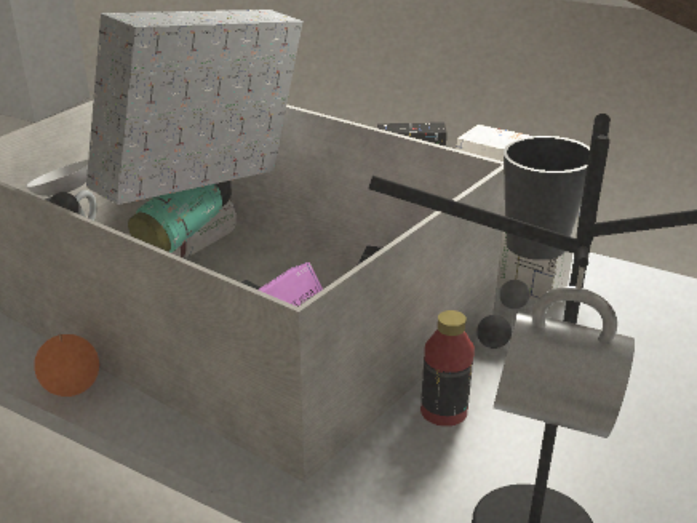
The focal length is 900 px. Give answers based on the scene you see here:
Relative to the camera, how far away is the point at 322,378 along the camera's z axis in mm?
909

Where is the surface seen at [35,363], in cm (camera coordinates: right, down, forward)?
(-37.3, 12.1, 104.3)

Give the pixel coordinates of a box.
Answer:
[187,99]

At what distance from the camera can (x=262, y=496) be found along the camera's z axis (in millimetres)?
929

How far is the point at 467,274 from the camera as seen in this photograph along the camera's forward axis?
111.6 cm

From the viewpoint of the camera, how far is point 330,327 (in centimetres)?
89.1

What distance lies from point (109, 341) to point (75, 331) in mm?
70

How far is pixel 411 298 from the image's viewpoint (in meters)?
1.015

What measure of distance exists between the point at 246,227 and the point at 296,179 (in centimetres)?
15.0

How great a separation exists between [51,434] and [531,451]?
154.9cm

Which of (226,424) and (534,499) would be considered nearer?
(534,499)

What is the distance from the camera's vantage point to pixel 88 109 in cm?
131.3

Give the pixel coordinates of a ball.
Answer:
(513, 293)

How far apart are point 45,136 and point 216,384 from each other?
51.3cm

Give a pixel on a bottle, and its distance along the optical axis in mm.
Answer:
(446, 371), 991 mm

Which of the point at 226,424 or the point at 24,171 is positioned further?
the point at 24,171

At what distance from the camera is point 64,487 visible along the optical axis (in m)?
2.035

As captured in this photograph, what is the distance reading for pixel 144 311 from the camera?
99.8 centimetres

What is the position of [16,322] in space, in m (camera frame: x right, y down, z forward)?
(-0.459, 0.082, 1.211)
